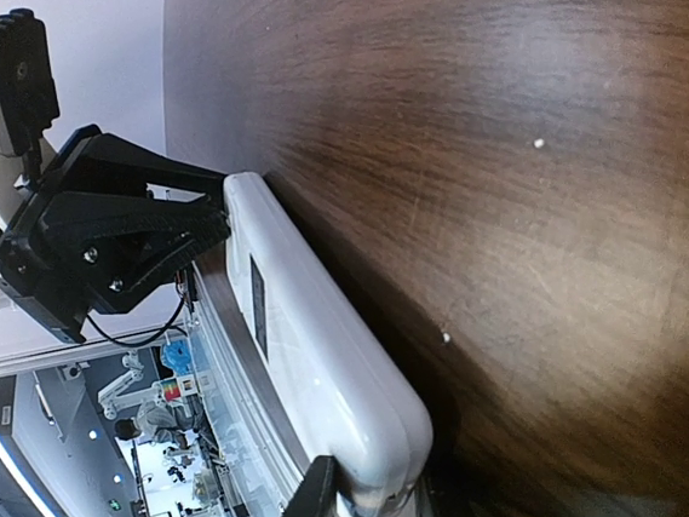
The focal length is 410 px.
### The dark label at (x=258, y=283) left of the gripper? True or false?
True

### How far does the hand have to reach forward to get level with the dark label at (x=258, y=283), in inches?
About 1.8in

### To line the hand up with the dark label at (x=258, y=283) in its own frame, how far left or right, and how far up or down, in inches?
Left by 1.4in, up by 1.2in

